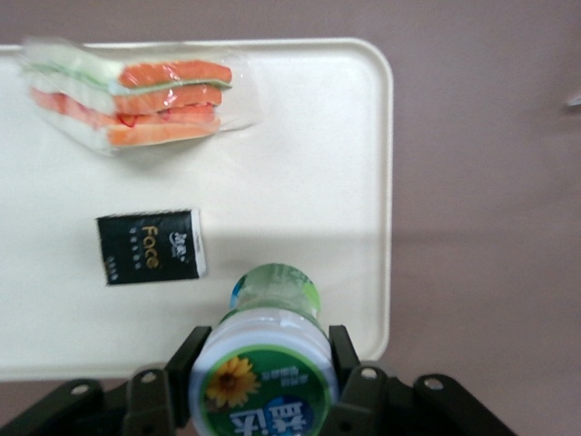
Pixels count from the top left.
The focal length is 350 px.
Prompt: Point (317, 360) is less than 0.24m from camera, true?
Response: yes

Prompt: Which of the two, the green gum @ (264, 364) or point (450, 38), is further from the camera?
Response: point (450, 38)

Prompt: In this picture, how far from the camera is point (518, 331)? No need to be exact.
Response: about 0.31m

